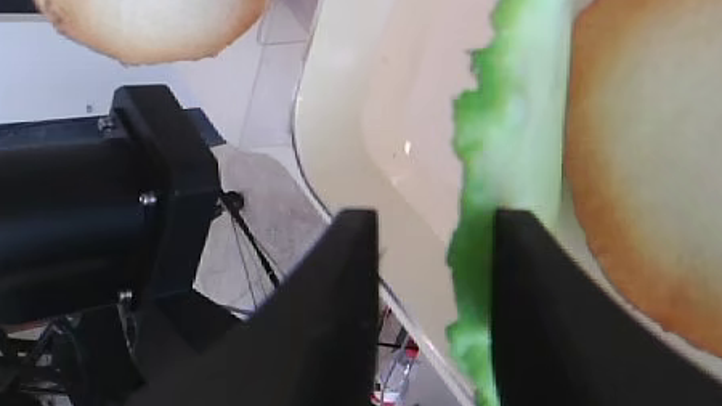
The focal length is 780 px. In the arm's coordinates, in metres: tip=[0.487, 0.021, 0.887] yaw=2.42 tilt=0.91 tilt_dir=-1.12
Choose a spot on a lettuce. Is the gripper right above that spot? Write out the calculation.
Lettuce: at (520, 109)
Going straight down, the gripper lands at: (709, 198)
Offset right in the picture ≈ 0.007 m (measured parallel to the ground, though from here the point appears left of the landing spot)
Offset up in the picture ≈ 0.024 m
Picture right, in the arm's axes = (cos(yaw), sin(yaw)) = (cos(2.42), sin(2.42)) = (-0.751, 0.661)
Picture up, in the arm's axes = (-sin(yaw), cos(yaw)) = (-0.661, -0.751)
Move = offset right × picture right + offset up × picture up = 0.007 × (-0.751, 0.661) + 0.024 × (-0.661, -0.751) = (-0.021, -0.013) m
New position = tip + move = (0.487, 0.021) + (-0.021, -0.013) = (0.466, 0.008) m
Distance to move = √((-0.021)² + (-0.013)²) = 0.025 m
Lined up (within 0.02 m)? 0.025 ≥ 0.02, so no
